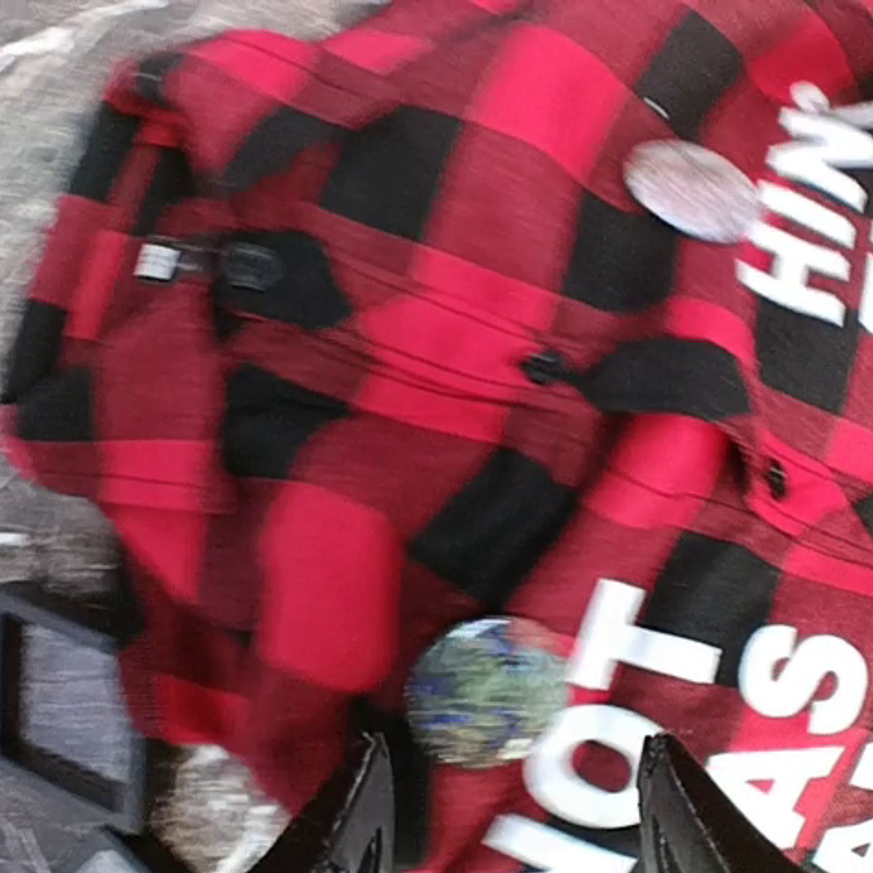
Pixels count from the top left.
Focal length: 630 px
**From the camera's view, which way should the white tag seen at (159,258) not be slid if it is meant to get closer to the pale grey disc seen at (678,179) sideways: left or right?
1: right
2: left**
2: left

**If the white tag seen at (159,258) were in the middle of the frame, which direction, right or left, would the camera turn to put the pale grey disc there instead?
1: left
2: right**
2: right

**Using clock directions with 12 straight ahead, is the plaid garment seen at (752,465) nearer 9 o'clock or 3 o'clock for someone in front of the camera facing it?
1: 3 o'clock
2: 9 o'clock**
2: 9 o'clock

